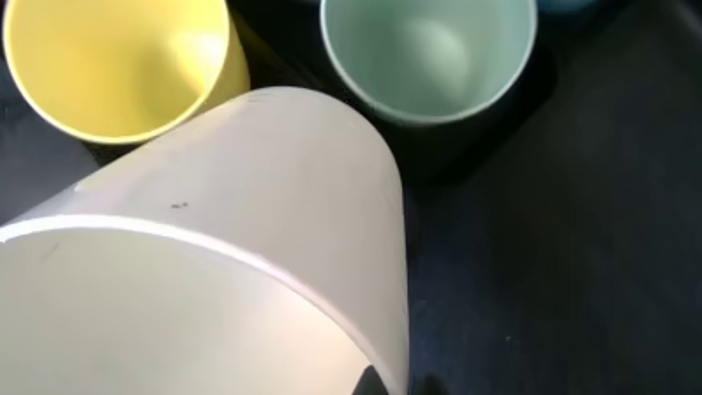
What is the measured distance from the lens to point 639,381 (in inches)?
10.81

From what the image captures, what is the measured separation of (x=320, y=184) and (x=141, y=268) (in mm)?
50

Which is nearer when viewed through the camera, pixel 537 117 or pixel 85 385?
pixel 85 385

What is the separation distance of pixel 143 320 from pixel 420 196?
0.176 m

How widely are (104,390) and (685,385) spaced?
0.270 m

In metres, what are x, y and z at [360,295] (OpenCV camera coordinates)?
(0.002, 0.015, 0.086)

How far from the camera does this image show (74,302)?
0.118 meters

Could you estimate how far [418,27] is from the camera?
25.6 cm

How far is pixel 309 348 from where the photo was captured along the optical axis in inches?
5.64

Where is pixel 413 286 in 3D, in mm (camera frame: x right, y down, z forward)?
(31, 44, 283)

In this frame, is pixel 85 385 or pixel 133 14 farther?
pixel 133 14

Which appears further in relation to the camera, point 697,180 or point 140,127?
point 697,180

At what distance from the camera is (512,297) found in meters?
0.280

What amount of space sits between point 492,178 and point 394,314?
0.201 metres

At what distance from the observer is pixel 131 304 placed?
5.05 inches

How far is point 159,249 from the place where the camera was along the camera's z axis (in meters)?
0.134

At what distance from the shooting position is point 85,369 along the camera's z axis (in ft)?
0.387
